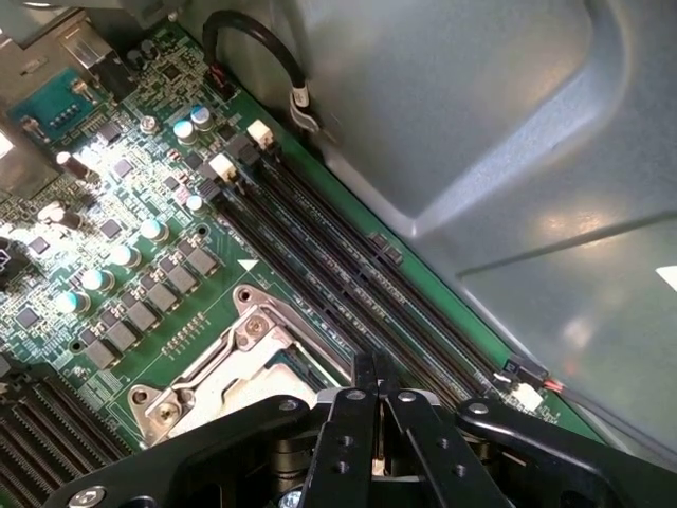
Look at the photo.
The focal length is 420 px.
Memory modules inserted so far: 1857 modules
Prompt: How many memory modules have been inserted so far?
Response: 1857 modules

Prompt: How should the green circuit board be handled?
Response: Touch it gently and avoid pressing on or scraping its small components.

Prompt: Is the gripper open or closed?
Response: It looks closed.

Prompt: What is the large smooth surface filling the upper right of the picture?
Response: It is a grey metal panel of the computer case.

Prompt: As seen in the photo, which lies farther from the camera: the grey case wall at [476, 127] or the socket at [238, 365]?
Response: socket

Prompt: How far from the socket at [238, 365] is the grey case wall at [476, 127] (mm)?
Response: 119

